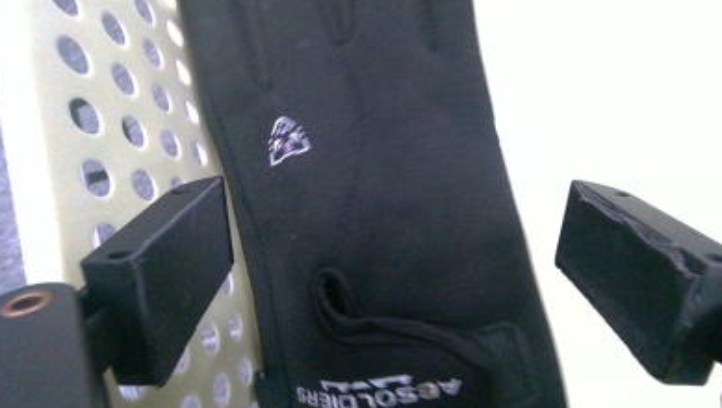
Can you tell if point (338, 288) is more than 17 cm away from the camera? No.
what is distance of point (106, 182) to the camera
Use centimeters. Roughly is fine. Roughly 10 cm.
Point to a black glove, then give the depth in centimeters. (385, 217), 12 cm
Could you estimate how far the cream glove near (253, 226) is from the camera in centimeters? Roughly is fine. This image doesn't seem to have a cream glove in it.
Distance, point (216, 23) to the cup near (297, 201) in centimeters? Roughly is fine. I can't find the cup in this picture.
